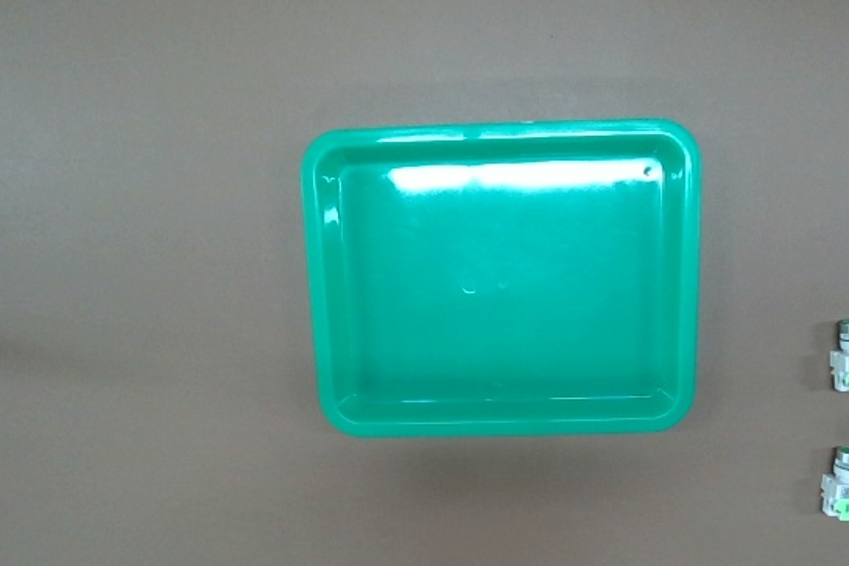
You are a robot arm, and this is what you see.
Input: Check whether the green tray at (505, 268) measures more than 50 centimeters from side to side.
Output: No.
